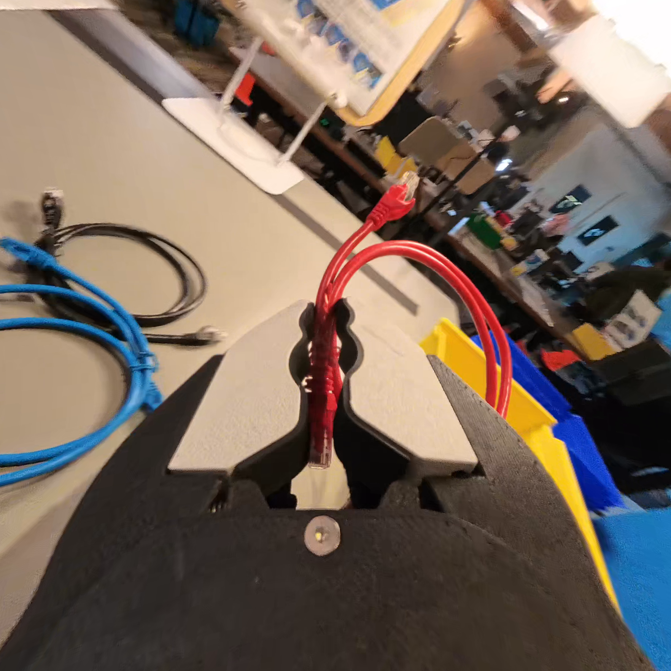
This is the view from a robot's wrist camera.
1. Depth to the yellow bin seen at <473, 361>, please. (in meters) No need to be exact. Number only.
0.41
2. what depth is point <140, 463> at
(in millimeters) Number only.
65
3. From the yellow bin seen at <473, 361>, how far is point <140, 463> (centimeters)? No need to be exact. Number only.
41
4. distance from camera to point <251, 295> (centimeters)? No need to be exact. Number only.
36
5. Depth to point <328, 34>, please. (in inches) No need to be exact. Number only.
18
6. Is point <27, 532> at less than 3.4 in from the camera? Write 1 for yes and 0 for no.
0
